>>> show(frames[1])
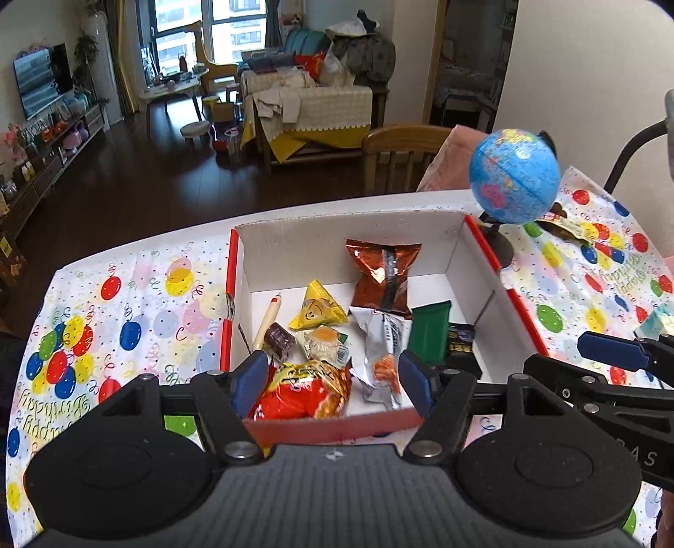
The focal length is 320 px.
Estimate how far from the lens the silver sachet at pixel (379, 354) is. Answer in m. 0.314
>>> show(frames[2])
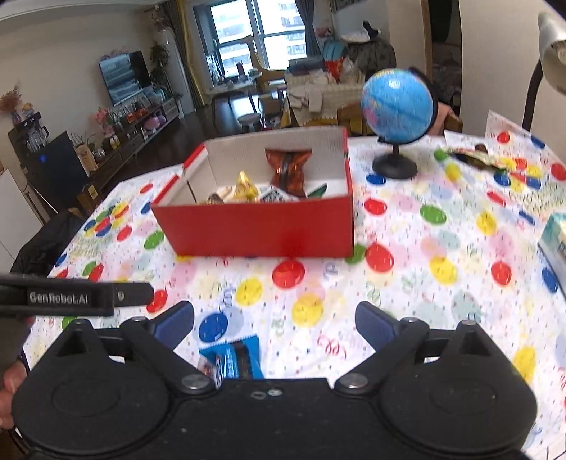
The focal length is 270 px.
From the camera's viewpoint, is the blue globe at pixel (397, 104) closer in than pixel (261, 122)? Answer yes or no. yes
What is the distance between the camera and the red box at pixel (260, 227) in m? 0.344
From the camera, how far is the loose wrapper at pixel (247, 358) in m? 0.251
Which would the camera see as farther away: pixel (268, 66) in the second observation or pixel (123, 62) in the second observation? pixel (268, 66) in the second observation
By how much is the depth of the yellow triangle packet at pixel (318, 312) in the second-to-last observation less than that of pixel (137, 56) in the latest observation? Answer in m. 2.789
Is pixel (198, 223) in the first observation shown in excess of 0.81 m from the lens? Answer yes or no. yes
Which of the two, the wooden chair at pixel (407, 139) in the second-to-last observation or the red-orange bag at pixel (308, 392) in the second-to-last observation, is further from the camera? wooden chair
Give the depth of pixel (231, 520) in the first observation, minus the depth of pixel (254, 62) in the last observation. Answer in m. -3.969
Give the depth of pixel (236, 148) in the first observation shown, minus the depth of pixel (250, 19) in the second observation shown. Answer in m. -1.587
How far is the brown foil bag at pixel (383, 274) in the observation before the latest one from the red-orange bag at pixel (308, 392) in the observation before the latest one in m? 0.164
